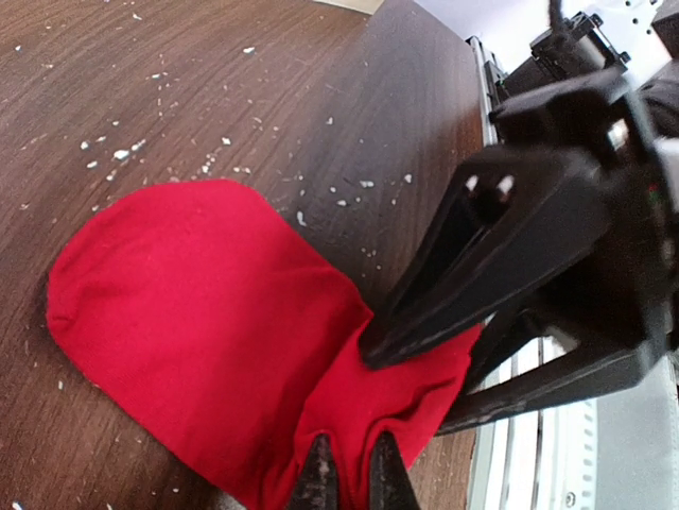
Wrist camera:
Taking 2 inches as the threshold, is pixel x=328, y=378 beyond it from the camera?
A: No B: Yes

B

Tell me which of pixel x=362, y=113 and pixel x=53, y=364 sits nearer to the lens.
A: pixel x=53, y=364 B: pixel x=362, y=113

A

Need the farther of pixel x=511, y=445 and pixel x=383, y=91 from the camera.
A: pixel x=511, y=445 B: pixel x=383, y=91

B

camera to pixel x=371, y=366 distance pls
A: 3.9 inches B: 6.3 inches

A

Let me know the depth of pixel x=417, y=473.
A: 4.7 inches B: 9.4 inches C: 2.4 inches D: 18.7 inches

A

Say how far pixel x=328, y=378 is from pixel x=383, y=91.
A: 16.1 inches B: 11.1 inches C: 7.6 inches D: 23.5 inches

C

